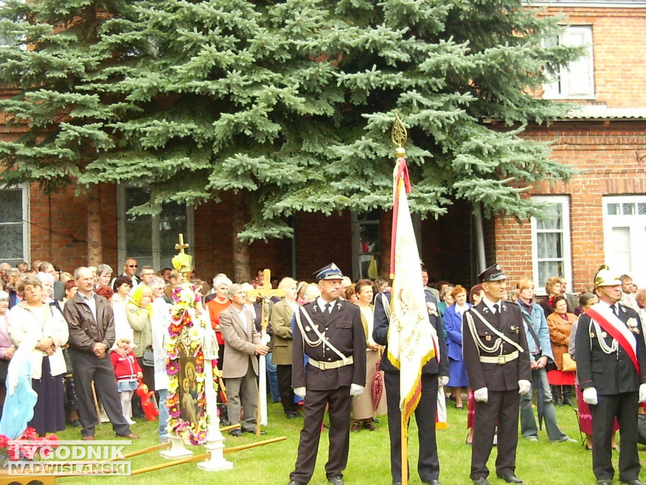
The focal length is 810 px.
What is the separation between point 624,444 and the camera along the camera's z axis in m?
7.96

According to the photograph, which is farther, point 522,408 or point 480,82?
point 480,82

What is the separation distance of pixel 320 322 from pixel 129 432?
3432mm

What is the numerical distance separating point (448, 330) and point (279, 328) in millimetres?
2498

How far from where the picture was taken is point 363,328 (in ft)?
26.7

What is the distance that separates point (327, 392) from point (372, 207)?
5471mm

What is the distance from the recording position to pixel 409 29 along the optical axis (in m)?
14.1

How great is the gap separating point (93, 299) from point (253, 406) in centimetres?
249

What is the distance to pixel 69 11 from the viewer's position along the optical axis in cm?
1417

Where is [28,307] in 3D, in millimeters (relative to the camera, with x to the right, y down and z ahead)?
(-3269, 717, 8969)

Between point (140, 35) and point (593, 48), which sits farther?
point (593, 48)

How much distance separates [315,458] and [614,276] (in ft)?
11.5

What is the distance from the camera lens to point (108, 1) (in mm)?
14320

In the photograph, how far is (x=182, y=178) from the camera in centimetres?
1365

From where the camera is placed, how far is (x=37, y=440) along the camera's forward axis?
8094 mm

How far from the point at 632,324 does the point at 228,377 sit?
499cm

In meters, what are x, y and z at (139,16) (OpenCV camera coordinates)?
(-3.15, -3.87, 13.90)

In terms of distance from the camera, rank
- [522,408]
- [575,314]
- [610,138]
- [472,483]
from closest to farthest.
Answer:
[472,483]
[522,408]
[575,314]
[610,138]

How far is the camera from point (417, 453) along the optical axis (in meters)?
9.30

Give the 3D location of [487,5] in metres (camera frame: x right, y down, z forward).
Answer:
(2.86, -4.10, 14.03)

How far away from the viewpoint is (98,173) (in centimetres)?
1344

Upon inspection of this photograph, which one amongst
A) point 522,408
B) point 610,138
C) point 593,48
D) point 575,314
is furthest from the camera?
point 593,48

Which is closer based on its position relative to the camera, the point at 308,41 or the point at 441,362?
the point at 441,362
